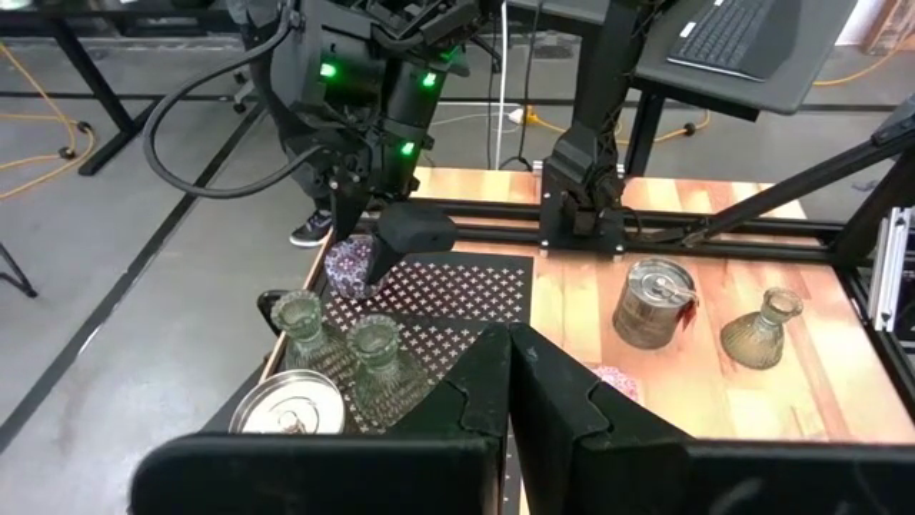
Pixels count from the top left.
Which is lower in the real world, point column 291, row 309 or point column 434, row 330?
It's point column 434, row 330.
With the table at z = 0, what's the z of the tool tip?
The drop is 422 millimetres.
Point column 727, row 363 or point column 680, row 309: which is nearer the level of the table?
Point column 727, row 363 is lower.
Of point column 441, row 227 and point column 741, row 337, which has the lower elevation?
It's point column 741, row 337.
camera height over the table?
It's 518 millimetres up.
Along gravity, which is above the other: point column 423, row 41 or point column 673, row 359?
It's point column 423, row 41.
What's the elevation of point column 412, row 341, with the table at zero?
Its height is 134 millimetres.
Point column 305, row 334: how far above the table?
Its height is 210 millimetres.
